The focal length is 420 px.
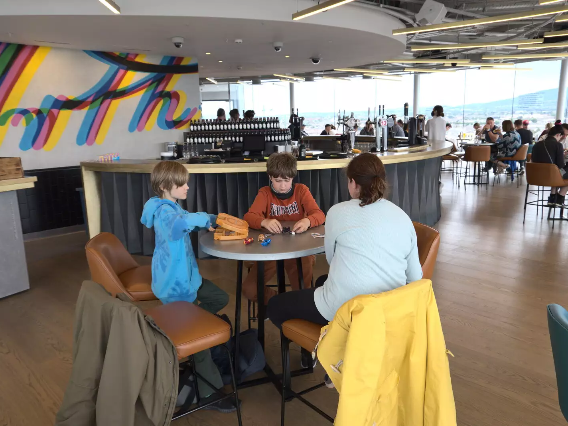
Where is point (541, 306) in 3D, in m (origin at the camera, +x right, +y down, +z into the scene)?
(2.14, 0.78, 3.47)

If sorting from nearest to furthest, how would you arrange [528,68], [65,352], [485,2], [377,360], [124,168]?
[377,360] → [65,352] → [124,168] → [485,2] → [528,68]

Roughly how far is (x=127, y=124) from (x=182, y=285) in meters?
5.98

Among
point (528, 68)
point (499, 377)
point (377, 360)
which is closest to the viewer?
point (377, 360)

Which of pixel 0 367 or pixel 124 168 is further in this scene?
pixel 124 168

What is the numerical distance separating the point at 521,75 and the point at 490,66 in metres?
2.57

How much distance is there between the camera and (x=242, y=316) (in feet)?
11.4

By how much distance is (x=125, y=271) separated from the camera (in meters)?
2.85

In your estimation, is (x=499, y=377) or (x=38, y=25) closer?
(x=499, y=377)

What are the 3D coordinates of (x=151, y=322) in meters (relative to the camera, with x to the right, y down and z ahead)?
(-0.53, 0.44, 1.70)

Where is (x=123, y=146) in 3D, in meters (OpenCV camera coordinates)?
(-2.87, -1.18, 7.60)

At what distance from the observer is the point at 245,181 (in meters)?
4.88

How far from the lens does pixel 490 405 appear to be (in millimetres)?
2301

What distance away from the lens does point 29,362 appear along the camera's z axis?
9.58 ft

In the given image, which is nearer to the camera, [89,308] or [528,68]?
[89,308]

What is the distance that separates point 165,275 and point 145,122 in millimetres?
6138

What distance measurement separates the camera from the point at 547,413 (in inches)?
87.5

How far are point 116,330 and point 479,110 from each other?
16207mm

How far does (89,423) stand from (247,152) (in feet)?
13.5

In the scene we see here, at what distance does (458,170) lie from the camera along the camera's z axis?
12.4 meters

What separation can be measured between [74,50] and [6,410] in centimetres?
611

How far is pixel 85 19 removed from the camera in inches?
204

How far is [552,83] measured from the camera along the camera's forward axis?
1309 centimetres
